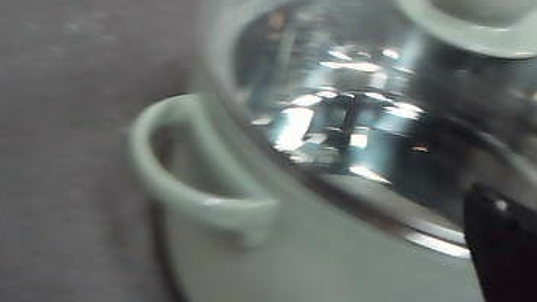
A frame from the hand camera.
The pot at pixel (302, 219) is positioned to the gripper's right.
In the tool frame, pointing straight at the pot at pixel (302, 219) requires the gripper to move down.
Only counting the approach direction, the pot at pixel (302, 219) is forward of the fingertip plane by 10.8 centimetres.
